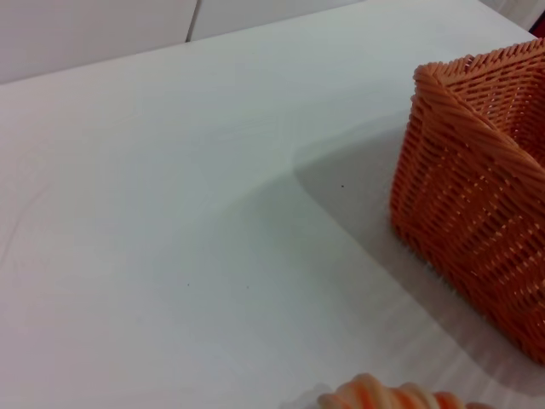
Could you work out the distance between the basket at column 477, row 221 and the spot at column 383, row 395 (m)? About 0.103 m.
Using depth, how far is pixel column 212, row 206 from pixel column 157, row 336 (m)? My estimate is 0.087 m.
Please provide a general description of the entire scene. The scene shows a largely empty, smooth white surface with a reddish-orange woven basket standing at the right. Part of an orange, ridged object appears at the bottom edge, and a pale panelled surface lies behind the white one. The basket casts a soft shadow.
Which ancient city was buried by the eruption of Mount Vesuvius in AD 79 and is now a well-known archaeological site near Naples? The city was Pompeii.
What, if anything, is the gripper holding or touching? This cannot be determined, as no gripper contact is clearly visible in this view.
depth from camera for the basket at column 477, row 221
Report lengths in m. Somewhere near 0.269 m.
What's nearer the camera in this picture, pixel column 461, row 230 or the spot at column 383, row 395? Pretty sure it's the spot at column 383, row 395.
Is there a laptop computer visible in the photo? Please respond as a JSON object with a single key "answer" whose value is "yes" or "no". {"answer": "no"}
